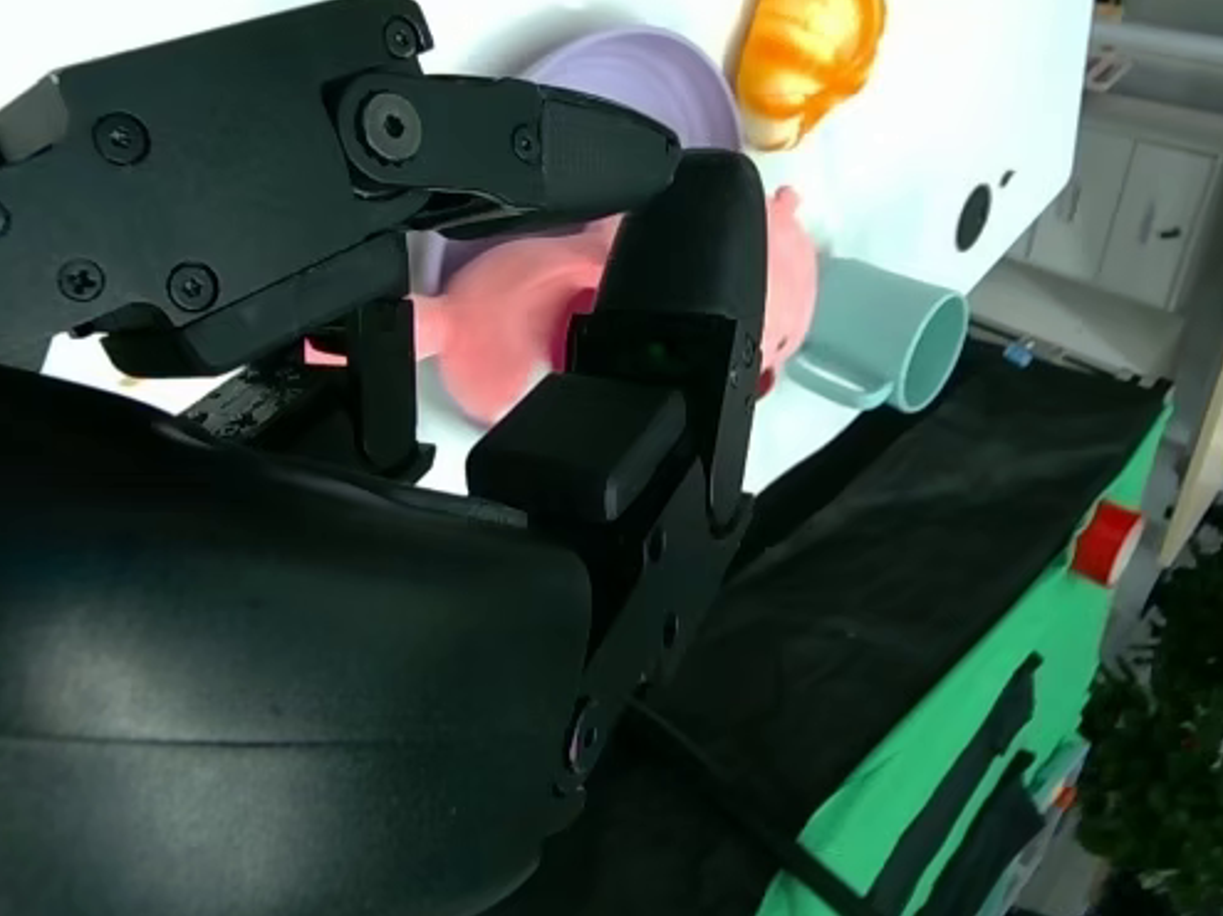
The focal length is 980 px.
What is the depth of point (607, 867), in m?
0.884
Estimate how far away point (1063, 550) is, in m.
1.045
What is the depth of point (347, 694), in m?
0.067
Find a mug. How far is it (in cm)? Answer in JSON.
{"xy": [885, 342], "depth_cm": 56.0}
